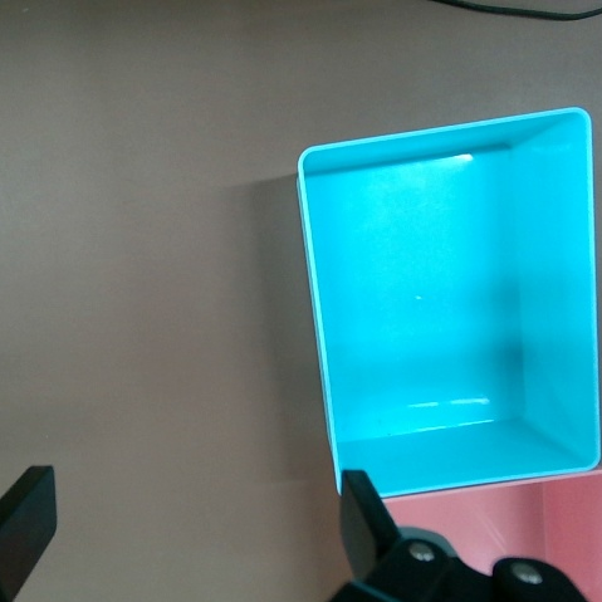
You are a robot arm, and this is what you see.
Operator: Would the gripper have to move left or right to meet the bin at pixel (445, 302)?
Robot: Right.
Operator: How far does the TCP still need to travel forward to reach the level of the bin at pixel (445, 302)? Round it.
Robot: ~14 in.
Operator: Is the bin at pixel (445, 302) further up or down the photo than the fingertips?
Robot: Up.
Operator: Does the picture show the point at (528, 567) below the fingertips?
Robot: Yes.
